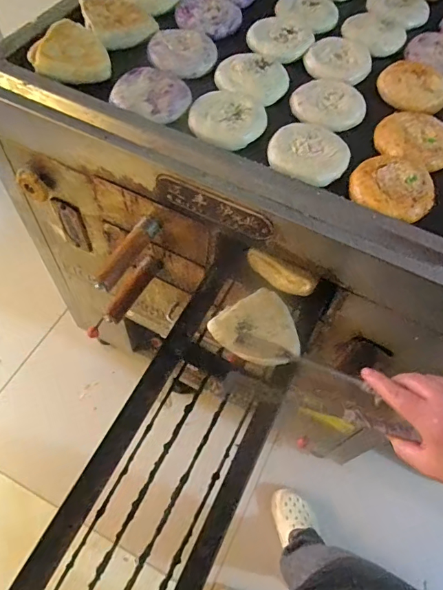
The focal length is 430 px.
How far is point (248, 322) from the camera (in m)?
0.553
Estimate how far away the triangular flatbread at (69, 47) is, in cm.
61.5
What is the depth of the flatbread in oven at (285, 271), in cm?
61.8
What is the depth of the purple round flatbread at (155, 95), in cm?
58.6
